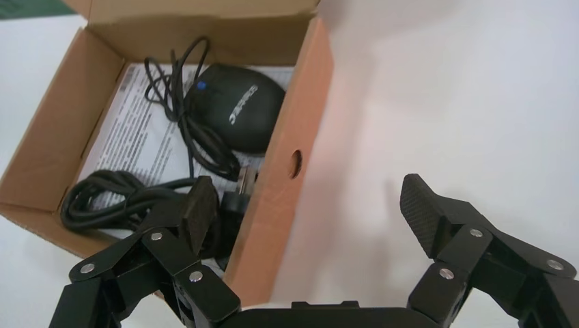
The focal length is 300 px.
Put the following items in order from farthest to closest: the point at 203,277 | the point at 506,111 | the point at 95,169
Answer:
1. the point at 95,169
2. the point at 506,111
3. the point at 203,277

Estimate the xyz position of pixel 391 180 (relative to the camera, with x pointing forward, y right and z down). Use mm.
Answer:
(184, 62, 8)

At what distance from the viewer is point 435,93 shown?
0.615 feet

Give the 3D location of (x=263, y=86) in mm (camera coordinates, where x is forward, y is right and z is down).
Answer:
(199, -18, -54)

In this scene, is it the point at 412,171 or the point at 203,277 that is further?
the point at 412,171

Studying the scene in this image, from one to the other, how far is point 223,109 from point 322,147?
7.1cm

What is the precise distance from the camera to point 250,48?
218 millimetres

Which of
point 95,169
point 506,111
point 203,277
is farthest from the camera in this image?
point 95,169

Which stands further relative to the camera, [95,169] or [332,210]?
[95,169]

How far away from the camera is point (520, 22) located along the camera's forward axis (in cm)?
18.1

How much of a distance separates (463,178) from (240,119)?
0.139m

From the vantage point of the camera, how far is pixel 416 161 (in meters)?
0.182

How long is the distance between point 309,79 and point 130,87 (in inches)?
7.63

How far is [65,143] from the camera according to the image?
10.10 inches

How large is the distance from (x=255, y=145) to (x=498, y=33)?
0.169 metres

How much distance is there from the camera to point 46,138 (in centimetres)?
24.3

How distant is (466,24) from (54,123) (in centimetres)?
32.2

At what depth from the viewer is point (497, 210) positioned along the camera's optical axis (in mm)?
160

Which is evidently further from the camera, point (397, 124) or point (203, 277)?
point (397, 124)

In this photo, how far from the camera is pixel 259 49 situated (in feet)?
0.710

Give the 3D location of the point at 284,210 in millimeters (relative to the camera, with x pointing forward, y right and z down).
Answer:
(180, -4, 26)

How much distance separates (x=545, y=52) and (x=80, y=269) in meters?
0.246

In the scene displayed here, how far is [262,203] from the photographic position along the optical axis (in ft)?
0.495
